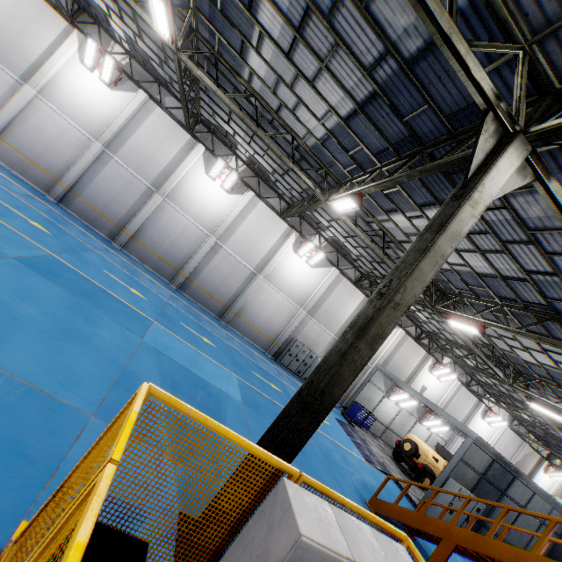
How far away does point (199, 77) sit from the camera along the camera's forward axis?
394 inches

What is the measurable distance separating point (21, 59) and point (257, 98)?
14.0 meters

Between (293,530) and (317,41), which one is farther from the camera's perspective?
(317,41)

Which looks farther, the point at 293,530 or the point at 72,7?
the point at 72,7

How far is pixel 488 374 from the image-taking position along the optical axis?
17.4 meters

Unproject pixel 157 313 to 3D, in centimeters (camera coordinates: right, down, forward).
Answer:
(-513, 137, 1170)

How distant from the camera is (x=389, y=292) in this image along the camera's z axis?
167 inches

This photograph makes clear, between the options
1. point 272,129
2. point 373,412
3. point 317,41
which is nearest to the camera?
point 317,41

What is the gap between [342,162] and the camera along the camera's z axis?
422 inches

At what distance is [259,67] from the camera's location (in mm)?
9266

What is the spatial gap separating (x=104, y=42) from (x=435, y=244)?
67.6ft

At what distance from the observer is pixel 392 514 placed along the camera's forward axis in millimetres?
9031

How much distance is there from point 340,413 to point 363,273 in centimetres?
1038

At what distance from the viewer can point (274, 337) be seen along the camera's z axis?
20.2 meters

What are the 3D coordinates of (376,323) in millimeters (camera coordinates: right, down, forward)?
(1416, 633, 4176)

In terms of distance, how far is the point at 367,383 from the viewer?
66.8 ft

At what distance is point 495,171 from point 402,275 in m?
2.19

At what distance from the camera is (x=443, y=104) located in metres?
6.13

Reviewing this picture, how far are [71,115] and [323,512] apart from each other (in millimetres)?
20766

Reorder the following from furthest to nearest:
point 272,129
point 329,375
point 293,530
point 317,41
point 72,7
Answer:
point 72,7
point 272,129
point 317,41
point 329,375
point 293,530

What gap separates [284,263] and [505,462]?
15.9m

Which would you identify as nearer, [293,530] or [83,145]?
[293,530]

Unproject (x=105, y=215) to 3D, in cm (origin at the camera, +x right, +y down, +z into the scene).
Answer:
(-1028, -384, 1648)
